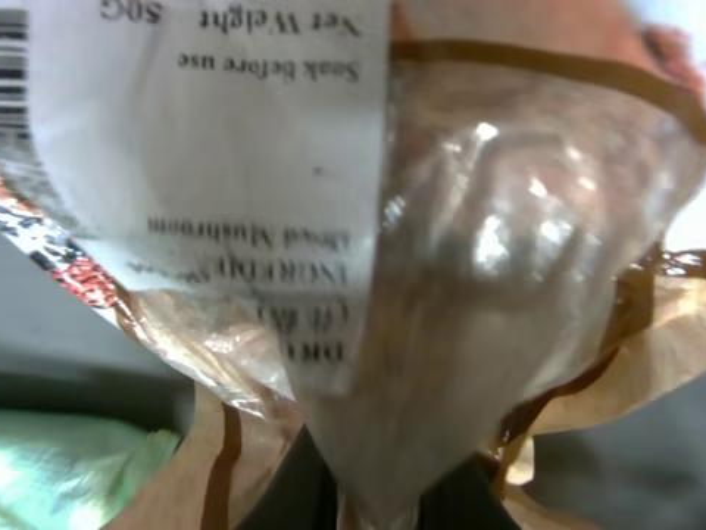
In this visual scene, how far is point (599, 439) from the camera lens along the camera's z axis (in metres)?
0.12

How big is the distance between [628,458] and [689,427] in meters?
0.02

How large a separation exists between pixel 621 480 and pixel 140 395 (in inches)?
5.39

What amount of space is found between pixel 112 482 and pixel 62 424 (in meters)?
0.03

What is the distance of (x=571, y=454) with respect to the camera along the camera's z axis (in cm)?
12.8

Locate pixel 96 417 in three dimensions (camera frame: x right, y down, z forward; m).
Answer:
(-0.077, 0.045, 0.143)

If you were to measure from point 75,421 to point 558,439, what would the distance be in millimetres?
138

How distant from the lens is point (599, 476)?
130 mm

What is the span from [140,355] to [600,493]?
5.29 inches

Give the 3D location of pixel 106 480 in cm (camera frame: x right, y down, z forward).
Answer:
(-6.7, 5.9, 13.0)

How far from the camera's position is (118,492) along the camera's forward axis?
0.429ft

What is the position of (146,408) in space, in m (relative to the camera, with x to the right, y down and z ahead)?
(-0.060, 0.042, 0.139)

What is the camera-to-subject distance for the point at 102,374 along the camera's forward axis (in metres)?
0.14

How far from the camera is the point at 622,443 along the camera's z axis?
124 mm

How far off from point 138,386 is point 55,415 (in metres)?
0.03

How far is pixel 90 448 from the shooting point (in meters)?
0.13

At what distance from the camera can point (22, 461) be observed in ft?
0.43

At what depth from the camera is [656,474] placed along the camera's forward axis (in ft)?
0.42
